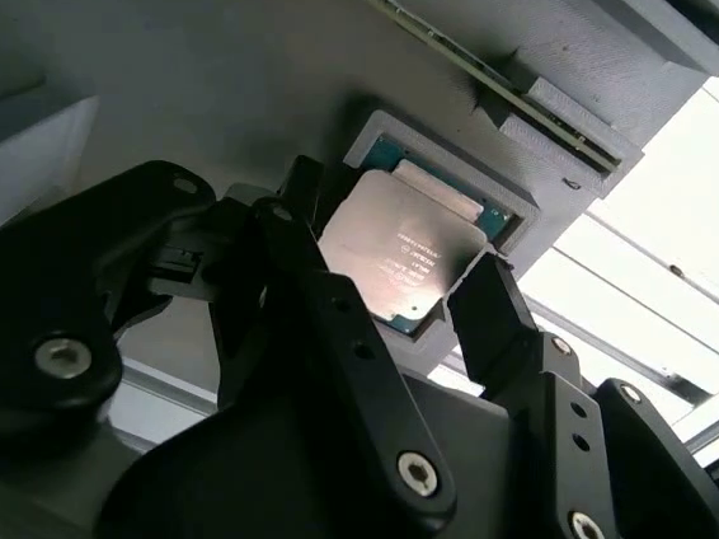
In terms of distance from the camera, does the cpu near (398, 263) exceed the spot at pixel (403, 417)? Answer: Yes
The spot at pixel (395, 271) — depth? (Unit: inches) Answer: ~6.0 inches
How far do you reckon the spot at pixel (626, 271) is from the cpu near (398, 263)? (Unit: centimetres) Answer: ~8.7 centimetres
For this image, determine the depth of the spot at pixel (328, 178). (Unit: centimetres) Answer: ~15.1 centimetres
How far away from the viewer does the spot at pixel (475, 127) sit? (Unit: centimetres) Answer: ~14.2 centimetres
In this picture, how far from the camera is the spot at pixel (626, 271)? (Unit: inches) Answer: ~6.9 inches
